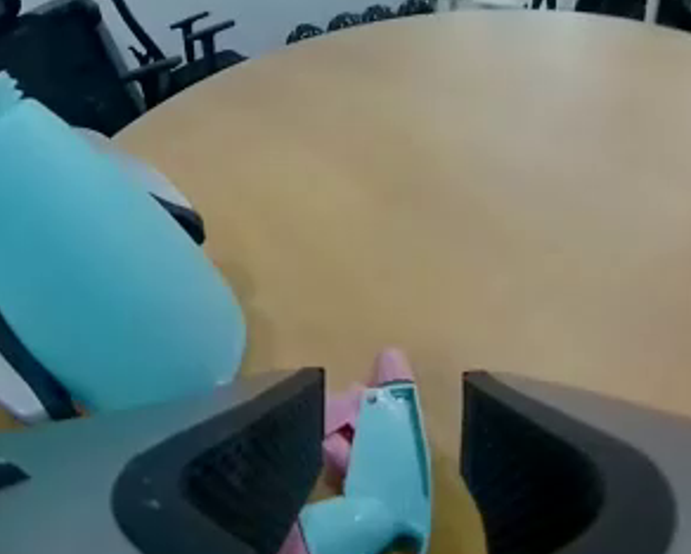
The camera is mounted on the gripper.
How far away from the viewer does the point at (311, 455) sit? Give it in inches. roughly 4.4 in
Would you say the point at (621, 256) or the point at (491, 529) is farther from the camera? the point at (621, 256)
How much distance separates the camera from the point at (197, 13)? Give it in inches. roughly 72.7 in
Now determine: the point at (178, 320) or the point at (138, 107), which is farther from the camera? the point at (138, 107)
